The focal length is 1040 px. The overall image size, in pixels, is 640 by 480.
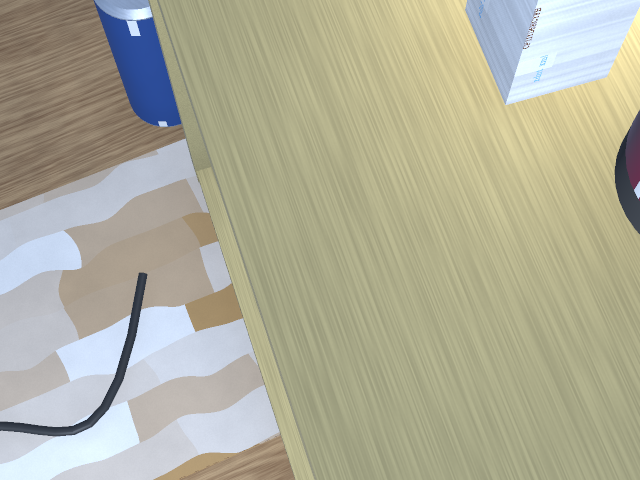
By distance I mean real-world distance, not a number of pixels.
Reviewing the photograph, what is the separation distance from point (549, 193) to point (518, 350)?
0.059 metres

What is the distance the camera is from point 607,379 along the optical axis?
1.112 ft

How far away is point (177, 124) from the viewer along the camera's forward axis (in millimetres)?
703

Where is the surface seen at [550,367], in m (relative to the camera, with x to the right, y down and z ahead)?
(0.075, 0.042, 0.341)

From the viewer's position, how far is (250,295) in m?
0.643

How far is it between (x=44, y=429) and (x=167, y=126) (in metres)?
0.215

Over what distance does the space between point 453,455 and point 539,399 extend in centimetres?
3.4

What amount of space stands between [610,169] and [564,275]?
4.4 cm

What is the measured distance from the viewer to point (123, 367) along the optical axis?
2.093 ft

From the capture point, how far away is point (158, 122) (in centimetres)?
69.8

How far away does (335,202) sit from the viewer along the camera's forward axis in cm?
36.4

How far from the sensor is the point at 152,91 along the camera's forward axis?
2.167 feet

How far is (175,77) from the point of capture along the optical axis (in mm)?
570

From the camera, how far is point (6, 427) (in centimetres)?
62.5

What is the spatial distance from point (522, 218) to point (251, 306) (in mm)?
305

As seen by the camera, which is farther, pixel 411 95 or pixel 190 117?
pixel 190 117

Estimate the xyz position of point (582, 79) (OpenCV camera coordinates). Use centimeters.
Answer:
(9.5, -5.8, 37.6)

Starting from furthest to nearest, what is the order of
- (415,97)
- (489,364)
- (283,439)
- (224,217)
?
1. (224,217)
2. (283,439)
3. (415,97)
4. (489,364)

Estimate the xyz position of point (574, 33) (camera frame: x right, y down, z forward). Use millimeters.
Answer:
(84, -68, 343)

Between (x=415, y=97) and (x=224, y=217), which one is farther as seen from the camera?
(x=224, y=217)

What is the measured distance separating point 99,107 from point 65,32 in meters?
0.067

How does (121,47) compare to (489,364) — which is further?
(121,47)

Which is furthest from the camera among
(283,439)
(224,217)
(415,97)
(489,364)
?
(224,217)
